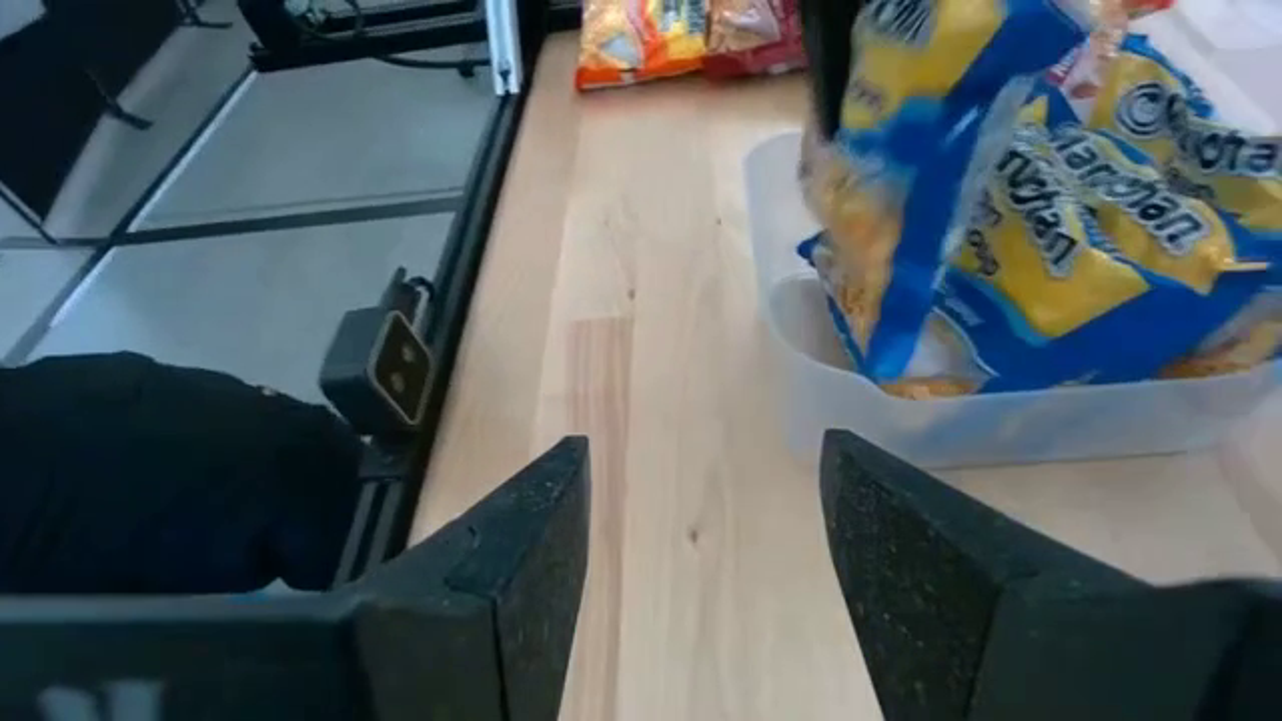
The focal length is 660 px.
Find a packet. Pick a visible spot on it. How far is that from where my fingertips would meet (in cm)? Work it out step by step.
Where the fingertips would meet: at (704, 475), depth ≈ 10.9 cm
Packet: at (644, 43), depth ≈ 49.1 cm
Forward = object depth - fingertip depth = 49.1 - 10.9 = 38.2 cm
Right of the fingertips ≈ -0.8 cm
Down from the fingertips ≈ -26.0 cm
Total distance = sqrt(forward^2 + right^2 + down^2) = sqrt(38.2^2 + (-0.8)^2 + (-26.0)^2) = 46.2 cm
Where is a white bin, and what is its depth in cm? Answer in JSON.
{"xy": [1158, 417], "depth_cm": 23.6}
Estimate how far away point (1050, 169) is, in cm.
23.4
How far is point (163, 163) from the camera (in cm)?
218.9
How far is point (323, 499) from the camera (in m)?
0.292
